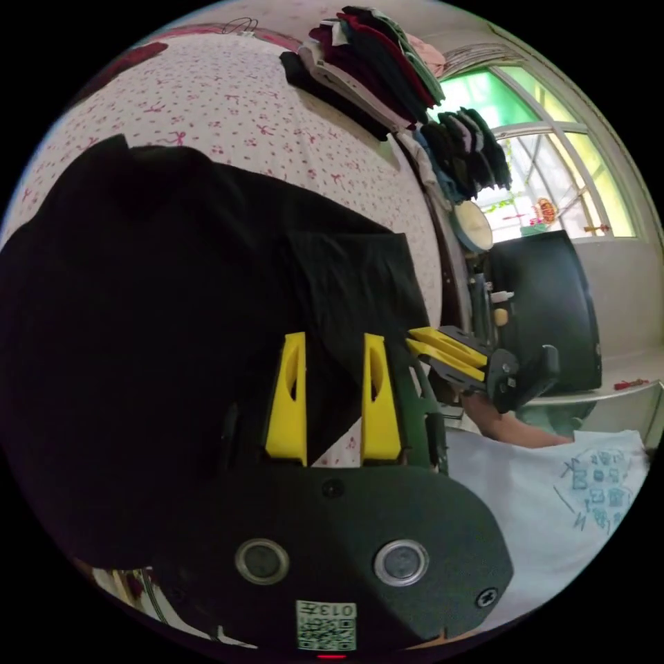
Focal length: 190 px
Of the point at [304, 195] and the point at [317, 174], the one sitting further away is the point at [317, 174].
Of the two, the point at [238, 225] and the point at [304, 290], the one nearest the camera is the point at [238, 225].
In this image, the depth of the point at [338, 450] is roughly 226 millimetres.
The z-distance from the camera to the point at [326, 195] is 249 millimetres.
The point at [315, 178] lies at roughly 234 millimetres from the camera.
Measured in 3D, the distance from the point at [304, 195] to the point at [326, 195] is 86 millimetres.
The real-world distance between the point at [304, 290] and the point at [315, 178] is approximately 196 millimetres.
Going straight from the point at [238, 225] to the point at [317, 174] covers 191 millimetres.
